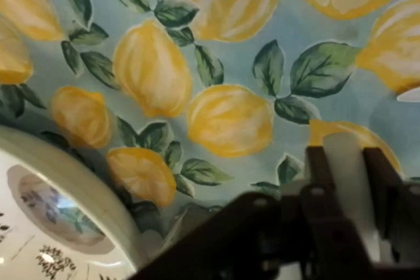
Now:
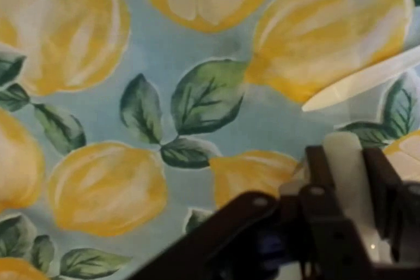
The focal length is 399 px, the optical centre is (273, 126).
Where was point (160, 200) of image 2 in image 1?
[265, 140]
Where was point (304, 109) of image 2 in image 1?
[398, 99]
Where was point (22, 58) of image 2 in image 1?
[196, 9]
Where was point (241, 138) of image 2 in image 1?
[339, 109]
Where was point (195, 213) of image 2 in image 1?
[288, 158]
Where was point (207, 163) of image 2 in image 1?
[307, 122]
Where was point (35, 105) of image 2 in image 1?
[196, 46]
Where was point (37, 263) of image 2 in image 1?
[168, 160]
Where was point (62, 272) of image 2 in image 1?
[182, 172]
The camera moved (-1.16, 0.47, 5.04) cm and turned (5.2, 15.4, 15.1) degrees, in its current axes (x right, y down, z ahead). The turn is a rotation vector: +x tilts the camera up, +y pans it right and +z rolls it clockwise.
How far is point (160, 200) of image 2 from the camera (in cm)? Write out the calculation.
Match in image 1: (265, 140)
Lens distortion: small
With the camera's turn undone = (265, 140) rotated by (-5.2, -15.4, -15.1) degrees = (164, 194)
Shift in y = 194 − 200 = -6 px, too small to triangulate
Estimated depth ≈ 26.2 cm
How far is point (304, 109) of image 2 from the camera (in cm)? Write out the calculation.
Match in image 1: (398, 99)
Lens distortion: small
With the camera's turn undone = (398, 99) rotated by (-5.2, -15.4, -15.1) degrees = (282, 119)
Shift in x = 282 − 304 = -22 px
Pixels from centre = 282 − 273 = 9 px
Depth = (focal length × move right − pixels from centre × move ahead) ÷ shift = (399 × (-1.16) − 9 × 5.04) ÷ (-22) = (-462.84 − 45.36) ÷ (-22) = -508.2 ÷ (-22) = 23.1 cm
